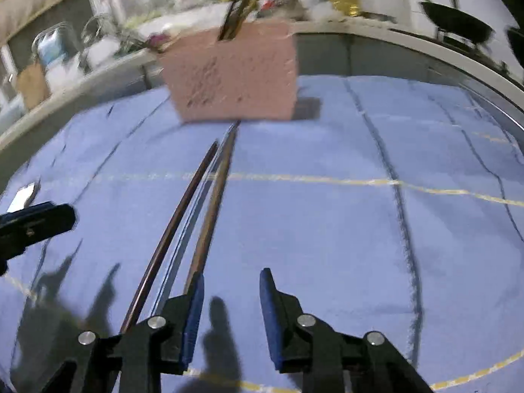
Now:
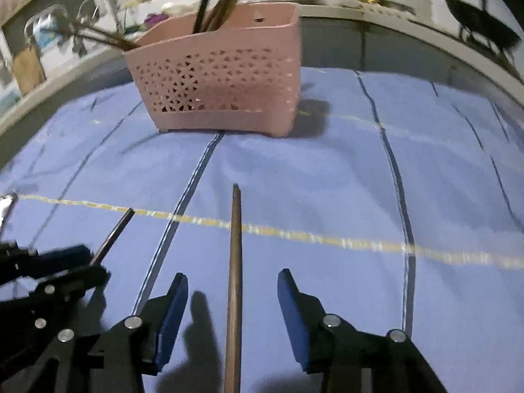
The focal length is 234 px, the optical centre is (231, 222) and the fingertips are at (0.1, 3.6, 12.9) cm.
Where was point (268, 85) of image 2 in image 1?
[273, 80]
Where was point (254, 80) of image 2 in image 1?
[262, 78]
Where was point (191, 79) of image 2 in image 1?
[212, 78]
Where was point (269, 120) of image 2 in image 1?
[274, 108]
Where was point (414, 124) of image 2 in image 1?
[393, 109]
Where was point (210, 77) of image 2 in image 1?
[227, 77]
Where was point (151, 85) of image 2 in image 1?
[180, 85]
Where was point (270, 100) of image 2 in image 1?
[275, 92]
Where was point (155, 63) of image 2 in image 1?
[183, 67]
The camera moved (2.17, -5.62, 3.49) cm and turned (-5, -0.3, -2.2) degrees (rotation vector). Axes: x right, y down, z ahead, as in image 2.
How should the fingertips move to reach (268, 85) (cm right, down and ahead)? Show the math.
In image 1: (273, 80)
Lens distortion: too large to triangulate
Estimated depth: about 16.5 cm
Right of the camera: about 3.0 cm
Down from the camera: about -11.2 cm
Offset = (right, down, depth) - fingertips = (3.0, -11.2, 16.5) - (0.1, 3.6, 12.9) = (2.9, -14.8, 3.6) cm
Between the fingers? no
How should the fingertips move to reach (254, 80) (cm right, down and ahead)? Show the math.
In image 1: (262, 78)
Lens distortion: too large to triangulate
Estimated depth: about 16.5 cm
Right of the camera: about 1.9 cm
Down from the camera: about -11.5 cm
Offset = (right, down, depth) - fingertips = (1.9, -11.5, 16.5) - (0.1, 3.6, 12.9) = (1.8, -15.1, 3.6) cm
Between the fingers? no
